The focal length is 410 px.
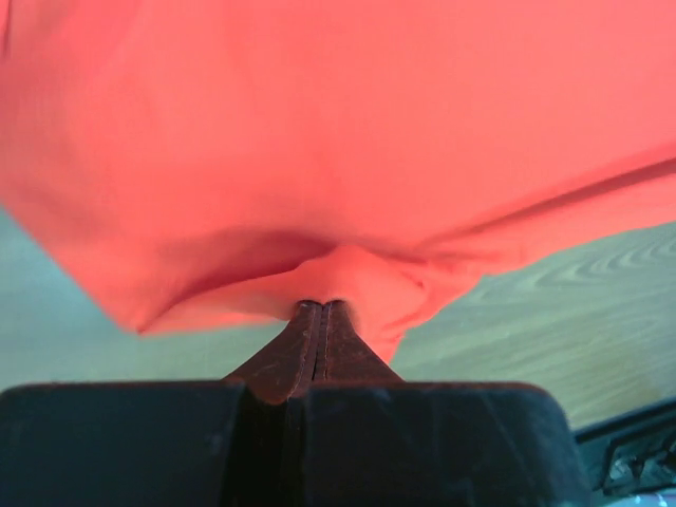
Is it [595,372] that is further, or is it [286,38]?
[595,372]

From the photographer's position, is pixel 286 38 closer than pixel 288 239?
Yes

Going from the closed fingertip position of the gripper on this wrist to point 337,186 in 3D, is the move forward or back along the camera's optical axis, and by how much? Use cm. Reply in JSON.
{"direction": "forward", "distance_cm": 7.7}

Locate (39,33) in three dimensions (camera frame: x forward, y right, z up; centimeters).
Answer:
(15.8, -11.6, 8.7)

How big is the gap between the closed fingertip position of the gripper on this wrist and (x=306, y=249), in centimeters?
9.6

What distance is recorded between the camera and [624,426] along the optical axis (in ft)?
1.366

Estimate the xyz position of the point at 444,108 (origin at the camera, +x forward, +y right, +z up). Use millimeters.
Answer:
(226, 57, 83)

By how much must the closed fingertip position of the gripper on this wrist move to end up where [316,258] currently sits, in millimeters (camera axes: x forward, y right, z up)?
(96, -9, 17)

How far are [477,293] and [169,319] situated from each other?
20.0 cm

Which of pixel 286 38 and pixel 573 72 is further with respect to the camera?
pixel 573 72

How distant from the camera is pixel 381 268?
0.249 m

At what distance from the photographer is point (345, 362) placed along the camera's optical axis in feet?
0.282

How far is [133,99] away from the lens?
0.591 ft

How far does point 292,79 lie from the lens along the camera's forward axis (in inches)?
7.74

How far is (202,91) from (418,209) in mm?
133

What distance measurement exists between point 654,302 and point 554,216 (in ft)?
0.526

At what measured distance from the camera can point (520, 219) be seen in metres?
0.272

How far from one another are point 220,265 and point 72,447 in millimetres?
205

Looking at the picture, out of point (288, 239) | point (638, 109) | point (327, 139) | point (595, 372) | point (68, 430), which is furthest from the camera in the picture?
point (595, 372)

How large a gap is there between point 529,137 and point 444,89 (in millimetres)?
68

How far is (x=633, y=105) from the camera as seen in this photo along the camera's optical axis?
25.7cm

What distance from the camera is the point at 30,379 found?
0.725ft

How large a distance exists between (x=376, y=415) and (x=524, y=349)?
0.334 meters

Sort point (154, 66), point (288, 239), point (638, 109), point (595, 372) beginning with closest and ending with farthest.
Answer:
point (154, 66) → point (288, 239) → point (638, 109) → point (595, 372)

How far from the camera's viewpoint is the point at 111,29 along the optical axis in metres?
0.164

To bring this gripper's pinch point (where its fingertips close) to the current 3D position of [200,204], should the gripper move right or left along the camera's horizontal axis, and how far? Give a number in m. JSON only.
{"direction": "left", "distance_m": 0.066}

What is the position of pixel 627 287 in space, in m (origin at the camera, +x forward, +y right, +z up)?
(0.333, 0.234, -0.023)
